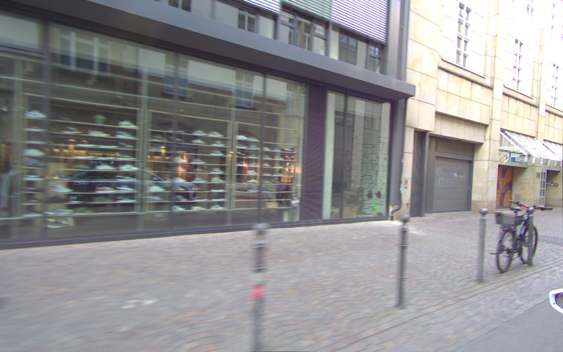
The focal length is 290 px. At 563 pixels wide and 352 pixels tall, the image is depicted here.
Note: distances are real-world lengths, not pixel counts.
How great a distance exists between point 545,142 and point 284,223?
17898mm

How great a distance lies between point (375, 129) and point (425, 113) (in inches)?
81.3

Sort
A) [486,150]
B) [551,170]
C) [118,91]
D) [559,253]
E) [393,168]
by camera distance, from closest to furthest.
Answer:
1. [118,91]
2. [559,253]
3. [393,168]
4. [486,150]
5. [551,170]

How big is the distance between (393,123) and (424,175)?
11.6 feet

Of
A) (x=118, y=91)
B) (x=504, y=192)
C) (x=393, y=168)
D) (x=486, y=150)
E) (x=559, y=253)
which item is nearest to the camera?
(x=118, y=91)

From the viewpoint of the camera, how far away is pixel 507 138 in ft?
47.9

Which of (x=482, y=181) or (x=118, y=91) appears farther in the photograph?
(x=482, y=181)

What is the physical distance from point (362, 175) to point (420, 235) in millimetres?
3626

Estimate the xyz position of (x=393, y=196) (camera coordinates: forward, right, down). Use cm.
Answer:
(952, 364, 57)

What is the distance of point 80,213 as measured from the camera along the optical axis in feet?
17.3

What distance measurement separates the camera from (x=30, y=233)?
4.89 meters

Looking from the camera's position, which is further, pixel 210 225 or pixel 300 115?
pixel 300 115

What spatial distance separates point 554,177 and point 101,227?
995 inches

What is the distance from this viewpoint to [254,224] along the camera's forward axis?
708cm

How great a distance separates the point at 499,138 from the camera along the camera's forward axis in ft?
46.4

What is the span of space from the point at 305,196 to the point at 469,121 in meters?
9.47

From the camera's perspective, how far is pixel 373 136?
10101 mm

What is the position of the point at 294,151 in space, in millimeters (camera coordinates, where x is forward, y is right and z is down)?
(7712, 283, -678)

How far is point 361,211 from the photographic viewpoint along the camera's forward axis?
410 inches

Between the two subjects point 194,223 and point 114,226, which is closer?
point 114,226

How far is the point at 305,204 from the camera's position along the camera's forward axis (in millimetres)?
7865

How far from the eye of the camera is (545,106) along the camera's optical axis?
16978mm

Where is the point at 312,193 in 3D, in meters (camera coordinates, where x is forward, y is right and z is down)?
(7.94, 0.79, 0.40)
